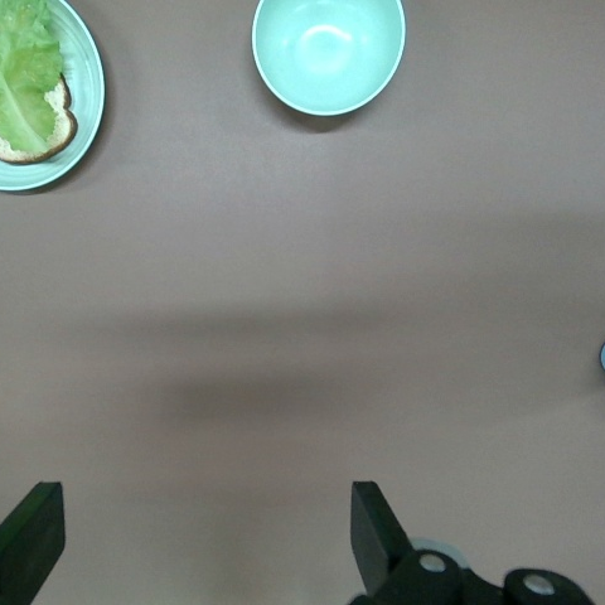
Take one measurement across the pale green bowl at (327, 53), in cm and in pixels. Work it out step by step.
Actual size ≈ 13.0 cm
Opposite edges: (255, 57), (400, 57)
Apparent size = 400 - 255 = 145 px
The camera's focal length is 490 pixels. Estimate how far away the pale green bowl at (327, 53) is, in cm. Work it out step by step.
Depth = focal length × actual size / apparent size = 490 × 13.0 / 145 = 43.9 cm
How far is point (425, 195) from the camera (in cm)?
50.5
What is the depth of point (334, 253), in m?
0.519
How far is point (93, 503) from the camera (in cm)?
58.4
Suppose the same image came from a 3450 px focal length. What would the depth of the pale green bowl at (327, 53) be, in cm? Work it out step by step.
Depth = focal length × actual size / apparent size = 3450 × 13.0 / 145 = 309.3 cm
